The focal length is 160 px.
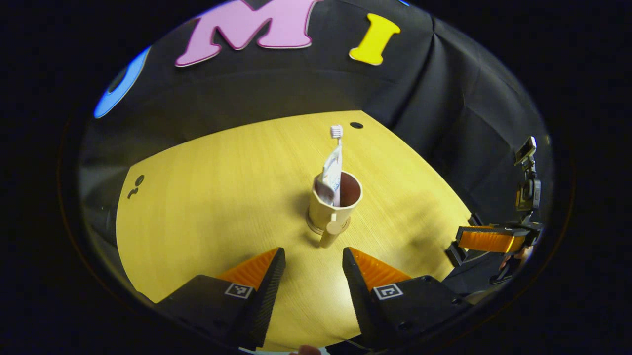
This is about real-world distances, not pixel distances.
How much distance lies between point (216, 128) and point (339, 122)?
1.509 ft

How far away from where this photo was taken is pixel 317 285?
0.222 meters

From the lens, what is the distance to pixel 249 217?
29.4 cm

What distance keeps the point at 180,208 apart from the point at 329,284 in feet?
1.223

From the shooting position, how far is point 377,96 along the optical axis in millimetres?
562

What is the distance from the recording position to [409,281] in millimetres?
63

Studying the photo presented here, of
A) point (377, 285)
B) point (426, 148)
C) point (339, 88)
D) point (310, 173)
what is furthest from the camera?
point (426, 148)

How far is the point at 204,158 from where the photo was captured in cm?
38.3

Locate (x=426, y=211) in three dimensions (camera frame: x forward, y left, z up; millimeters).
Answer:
(337, -293, -91)

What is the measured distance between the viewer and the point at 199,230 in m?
0.252

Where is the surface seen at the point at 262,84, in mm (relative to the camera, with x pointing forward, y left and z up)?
(363, 154, 323)

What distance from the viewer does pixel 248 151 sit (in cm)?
41.8

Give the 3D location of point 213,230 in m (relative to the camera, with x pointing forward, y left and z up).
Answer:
(0.260, 0.208, -0.114)

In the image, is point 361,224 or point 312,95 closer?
point 361,224

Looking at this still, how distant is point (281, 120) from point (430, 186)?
58.3 centimetres

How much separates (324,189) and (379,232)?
187 millimetres

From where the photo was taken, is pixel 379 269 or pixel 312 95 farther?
pixel 312 95

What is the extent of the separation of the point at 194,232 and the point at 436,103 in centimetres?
106.2

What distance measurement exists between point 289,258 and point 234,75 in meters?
0.516

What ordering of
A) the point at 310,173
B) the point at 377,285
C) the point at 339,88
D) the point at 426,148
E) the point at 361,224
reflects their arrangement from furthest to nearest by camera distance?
the point at 426,148 → the point at 339,88 → the point at 310,173 → the point at 361,224 → the point at 377,285

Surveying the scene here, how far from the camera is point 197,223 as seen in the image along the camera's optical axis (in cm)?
26.1

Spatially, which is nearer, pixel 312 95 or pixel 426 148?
pixel 312 95

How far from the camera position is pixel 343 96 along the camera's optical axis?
52.5 centimetres
